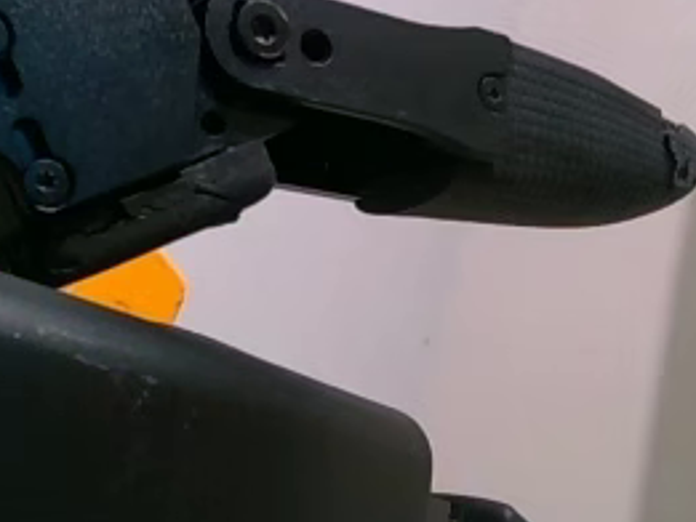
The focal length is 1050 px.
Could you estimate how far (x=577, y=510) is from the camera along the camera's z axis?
59.5 centimetres

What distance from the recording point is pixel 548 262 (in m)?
0.653

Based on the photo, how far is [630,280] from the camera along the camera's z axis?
0.636 m

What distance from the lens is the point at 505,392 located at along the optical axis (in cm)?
62.9

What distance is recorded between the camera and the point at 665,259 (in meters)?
0.635

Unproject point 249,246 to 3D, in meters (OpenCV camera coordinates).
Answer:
(-0.038, -0.006, 0.410)

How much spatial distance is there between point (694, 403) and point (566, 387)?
0.235 ft

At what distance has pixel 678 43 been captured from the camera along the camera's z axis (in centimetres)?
69.6

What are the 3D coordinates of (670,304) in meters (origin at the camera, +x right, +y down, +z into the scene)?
(0.190, 0.025, 0.624)

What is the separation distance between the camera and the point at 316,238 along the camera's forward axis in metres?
0.464

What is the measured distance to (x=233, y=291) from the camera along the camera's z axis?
0.404 meters

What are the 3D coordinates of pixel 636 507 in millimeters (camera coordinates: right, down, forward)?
(158, 134, 589)

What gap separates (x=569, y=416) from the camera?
0.615 m
